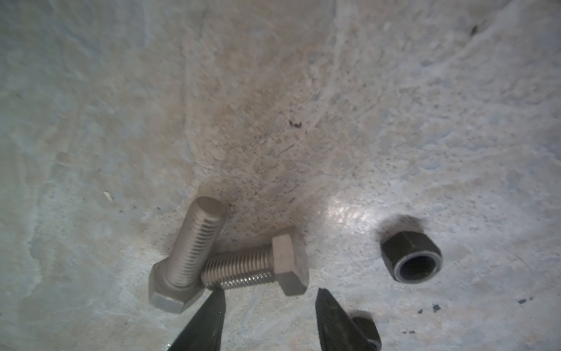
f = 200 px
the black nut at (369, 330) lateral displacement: 0.061 m to the right
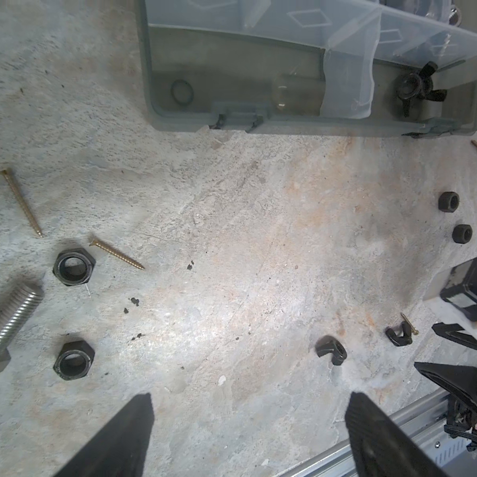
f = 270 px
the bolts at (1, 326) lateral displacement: 0.142 m to the left
